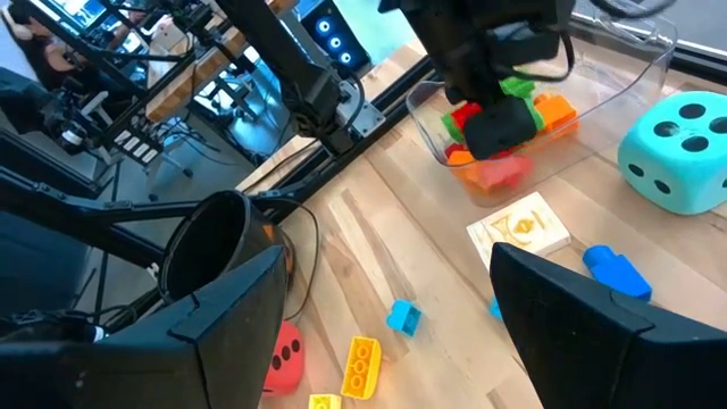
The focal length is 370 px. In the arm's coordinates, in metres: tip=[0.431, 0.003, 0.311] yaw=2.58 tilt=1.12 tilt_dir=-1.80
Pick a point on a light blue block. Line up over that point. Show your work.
Light blue block: pixel (673, 149)
Where the gripper would land: below the image
Offset right in the image ≈ 0.144 m
Offset up in the image ≈ 0.177 m
Image right, in the arm's axes = (cos(yaw), sin(yaw)) = (cos(2.58), sin(2.58)) = (-0.846, 0.533)
Image up, in the arm's axes = (-sin(yaw), cos(yaw)) = (-0.533, -0.846)
Move = offset right × image right + offset up × image up = 0.144 × (-0.846, 0.533) + 0.177 × (-0.533, -0.846) = (-0.216, -0.073) m
Goal = tip + move = (0.431, 0.003) + (-0.216, -0.073) = (0.215, -0.070) m
Distance to move = √((-0.216)² + (-0.073)²) = 0.228 m
Already lined up (within 0.02 m)? 0.228 ≥ 0.02, so no
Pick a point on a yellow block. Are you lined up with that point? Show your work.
Yellow block: pixel (365, 353)
Where the gripper would land: below the image
Offset right in the image ≈ -0.204 m
Offset up in the image ≈ 0.074 m
Image right, in the arm's axes = (cos(yaw), sin(yaw)) = (cos(2.58), sin(2.58)) = (-0.846, 0.533)
Image up, in the arm's axes = (-sin(yaw), cos(yaw)) = (-0.533, -0.846)
Move = offset right × image right + offset up × image up = -0.204 × (-0.846, 0.533) + 0.074 × (-0.533, -0.846) = (0.133, -0.171) m
Goal = tip + move = (0.431, 0.003) + (0.133, -0.171) = (0.564, -0.168) m
Distance to move = √(0.133² + (-0.171)²) = 0.217 m
Lined up (within 0.02 m)? 0.217 ≥ 0.02, so no
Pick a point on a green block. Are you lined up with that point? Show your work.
Green block: pixel (448, 120)
Where the gripper would land: below the image
Offset right in the image ≈ -0.044 m
Offset up in the image ≈ 0.355 m
Image right, in the arm's axes = (cos(yaw), sin(yaw)) = (cos(2.58), sin(2.58)) = (-0.846, 0.533)
Image up, in the arm's axes = (-sin(yaw), cos(yaw)) = (-0.533, -0.846)
Move = offset right × image right + offset up × image up = -0.044 × (-0.846, 0.533) + 0.355 × (-0.533, -0.846) = (-0.152, -0.324) m
Goal = tip + move = (0.431, 0.003) + (-0.152, -0.324) = (0.279, -0.321) m
Distance to move = √((-0.152)² + (-0.324)²) = 0.358 m
Lined up (within 0.02 m)? 0.358 ≥ 0.02, so no
